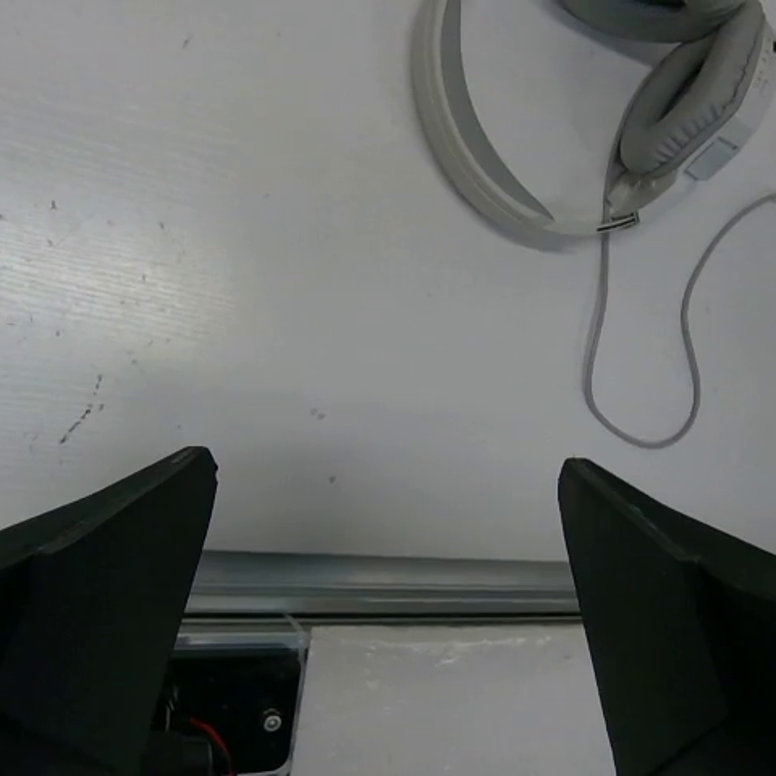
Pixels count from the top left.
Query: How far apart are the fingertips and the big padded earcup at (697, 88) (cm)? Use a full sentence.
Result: The straight-line distance between the gripper tips and the big padded earcup at (697, 88) is 33.5 cm.
